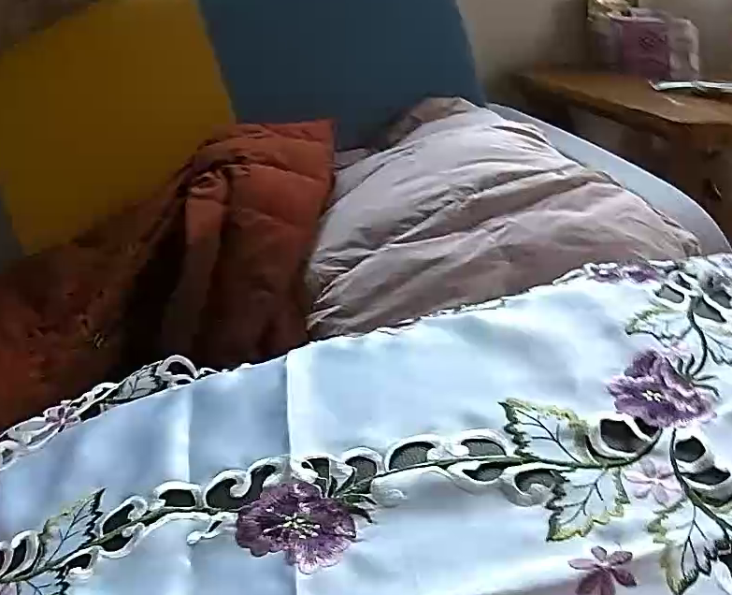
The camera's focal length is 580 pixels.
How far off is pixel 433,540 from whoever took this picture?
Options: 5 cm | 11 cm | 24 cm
24 cm
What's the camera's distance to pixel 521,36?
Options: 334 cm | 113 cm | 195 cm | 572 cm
113 cm
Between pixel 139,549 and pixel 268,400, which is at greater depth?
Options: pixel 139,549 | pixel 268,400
pixel 268,400
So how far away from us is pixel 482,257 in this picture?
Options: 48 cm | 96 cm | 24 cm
48 cm
